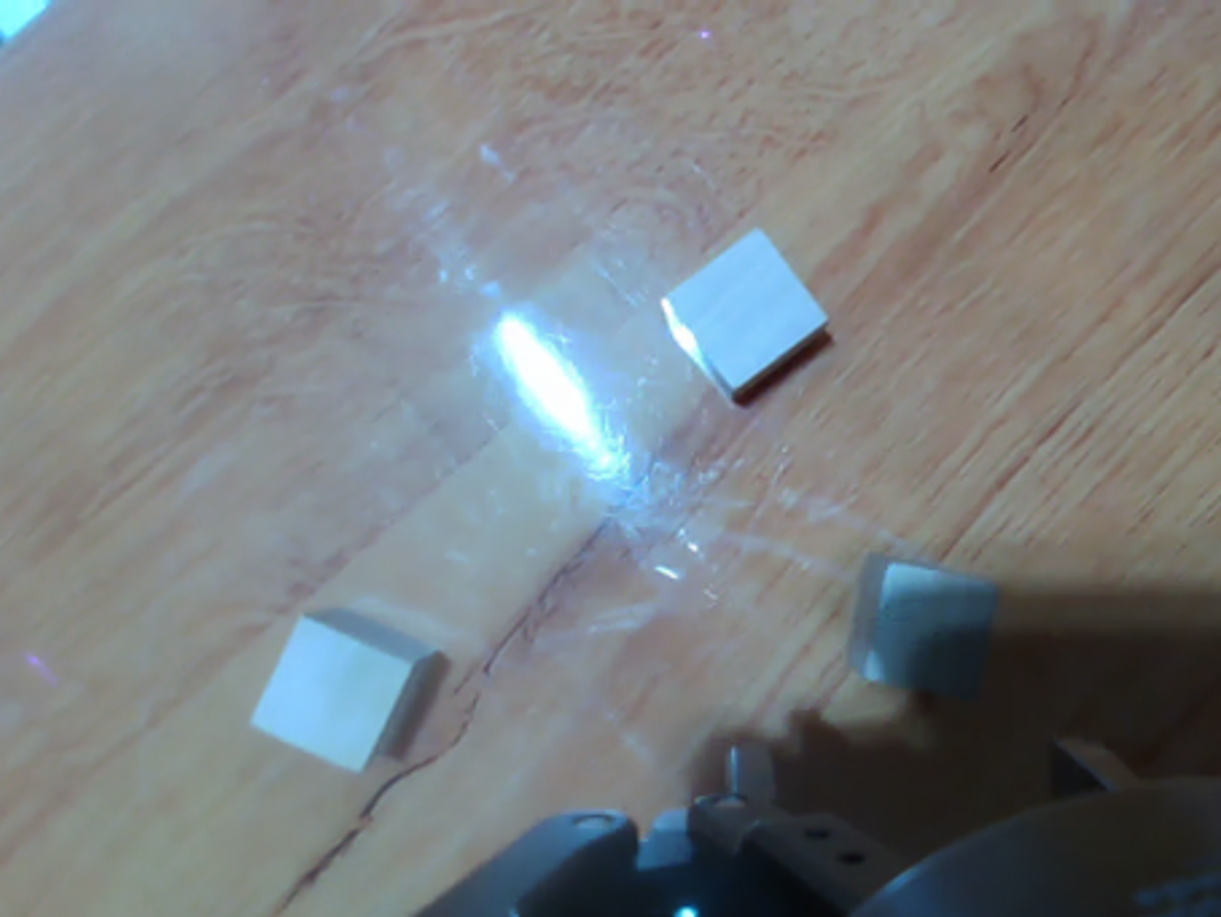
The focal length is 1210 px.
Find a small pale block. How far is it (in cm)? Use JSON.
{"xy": [749, 318], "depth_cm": 29.9}
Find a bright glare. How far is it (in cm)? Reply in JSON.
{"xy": [549, 388], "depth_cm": 32.9}
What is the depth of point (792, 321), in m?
0.299
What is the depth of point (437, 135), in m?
0.329
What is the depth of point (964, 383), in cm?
33.0
